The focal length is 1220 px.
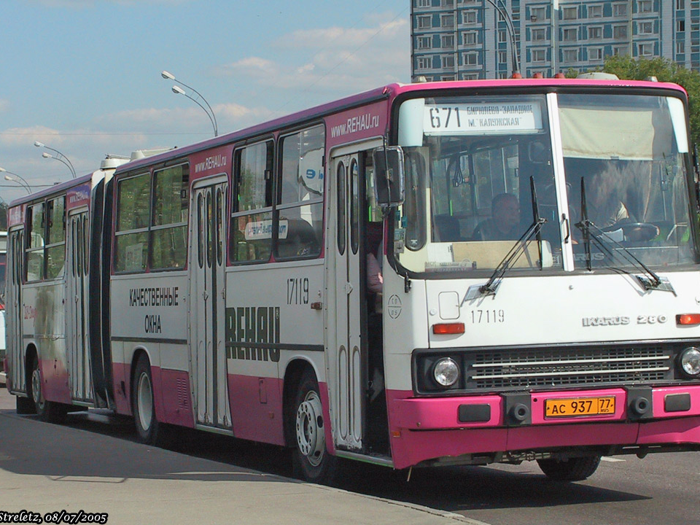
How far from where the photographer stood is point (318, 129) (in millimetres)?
10073

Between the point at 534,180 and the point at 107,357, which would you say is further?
the point at 107,357

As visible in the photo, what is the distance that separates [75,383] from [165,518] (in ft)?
30.3

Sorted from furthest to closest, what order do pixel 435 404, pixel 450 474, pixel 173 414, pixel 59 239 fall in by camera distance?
pixel 59 239 → pixel 173 414 → pixel 450 474 → pixel 435 404

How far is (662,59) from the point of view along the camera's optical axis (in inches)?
2736

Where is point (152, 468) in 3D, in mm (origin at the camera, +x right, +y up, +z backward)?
(-1741, -1811, -10705)

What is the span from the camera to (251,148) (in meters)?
11.5

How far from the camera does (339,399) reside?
31.0 ft

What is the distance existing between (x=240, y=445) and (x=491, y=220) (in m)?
6.91

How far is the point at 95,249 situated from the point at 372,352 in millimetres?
7782

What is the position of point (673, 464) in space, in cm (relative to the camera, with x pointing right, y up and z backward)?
(299, -187, -1126)

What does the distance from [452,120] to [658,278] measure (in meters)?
1.83

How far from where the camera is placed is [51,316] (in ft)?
58.7

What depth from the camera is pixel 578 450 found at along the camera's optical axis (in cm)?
872

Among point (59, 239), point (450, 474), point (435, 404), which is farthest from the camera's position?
point (59, 239)

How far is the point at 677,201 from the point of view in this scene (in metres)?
8.87

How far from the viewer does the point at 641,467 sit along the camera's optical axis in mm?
11156

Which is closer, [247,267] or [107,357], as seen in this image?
[247,267]

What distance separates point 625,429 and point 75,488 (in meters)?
4.19

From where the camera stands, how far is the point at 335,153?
971 centimetres

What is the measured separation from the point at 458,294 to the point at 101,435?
6.54 meters

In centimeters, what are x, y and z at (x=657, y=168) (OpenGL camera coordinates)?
(224, 69, -887)

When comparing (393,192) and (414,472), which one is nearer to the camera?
(393,192)
